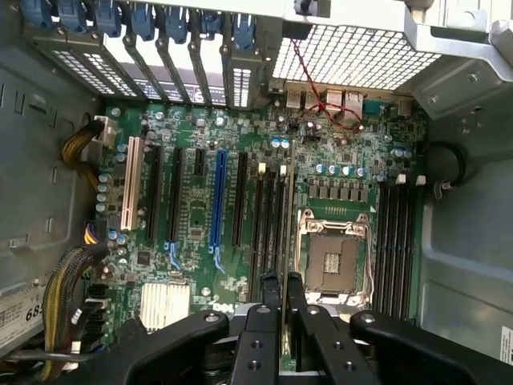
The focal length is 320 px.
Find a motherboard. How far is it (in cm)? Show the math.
Position in the image: (198, 216)
Edge pixels: (91, 222), (420, 219)
Apparent span = sqrt((420 - 91)^2 + (222 - 219)^2) = 329 px
Physical span ≈ 31.5 cm
Depth = focal length * physical span / apparent span = 320 * 31.5 / 329 = 30.6 cm
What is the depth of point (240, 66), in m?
0.212
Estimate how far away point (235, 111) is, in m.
0.311
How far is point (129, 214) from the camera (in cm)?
28.6
